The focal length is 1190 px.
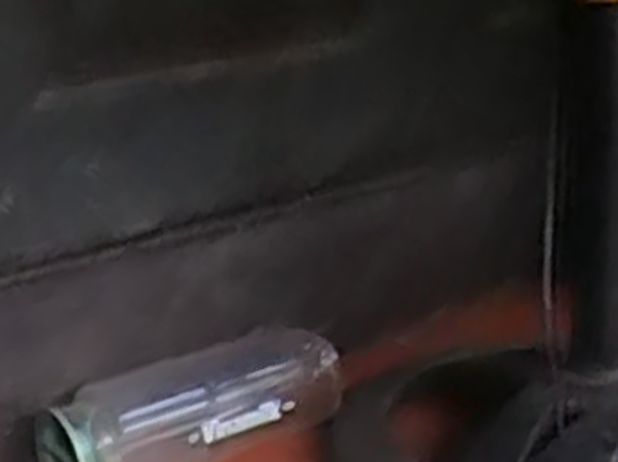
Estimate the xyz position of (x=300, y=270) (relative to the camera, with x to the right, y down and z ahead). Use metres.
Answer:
(-0.008, 0.037, 1.131)

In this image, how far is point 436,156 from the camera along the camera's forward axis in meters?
1.170

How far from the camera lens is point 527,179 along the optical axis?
110.6 centimetres

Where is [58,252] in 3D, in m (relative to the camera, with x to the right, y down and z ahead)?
(-0.210, 0.018, 0.986)

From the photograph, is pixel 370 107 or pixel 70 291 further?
pixel 370 107

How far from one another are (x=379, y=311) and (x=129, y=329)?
0.326 m

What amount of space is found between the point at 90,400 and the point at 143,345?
0.068m

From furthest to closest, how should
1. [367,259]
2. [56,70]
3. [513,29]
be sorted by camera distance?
[367,259], [513,29], [56,70]

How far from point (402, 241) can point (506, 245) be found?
0.338 feet

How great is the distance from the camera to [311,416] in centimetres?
98.7

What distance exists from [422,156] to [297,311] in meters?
0.194

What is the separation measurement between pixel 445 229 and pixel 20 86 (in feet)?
1.483

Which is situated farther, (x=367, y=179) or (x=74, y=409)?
(x=367, y=179)

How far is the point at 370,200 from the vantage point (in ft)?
3.905

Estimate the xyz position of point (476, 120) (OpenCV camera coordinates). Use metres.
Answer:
(0.156, -0.103, 1.144)

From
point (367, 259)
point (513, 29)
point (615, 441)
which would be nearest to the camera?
point (615, 441)

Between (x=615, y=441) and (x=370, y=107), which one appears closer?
(x=615, y=441)

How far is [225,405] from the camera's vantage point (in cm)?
92.5

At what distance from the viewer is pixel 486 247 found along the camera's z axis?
1182 millimetres

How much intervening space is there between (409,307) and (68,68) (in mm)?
429

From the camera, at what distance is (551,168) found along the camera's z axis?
42.23 inches

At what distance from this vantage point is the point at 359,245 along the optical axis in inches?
47.14

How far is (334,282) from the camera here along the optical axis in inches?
47.09
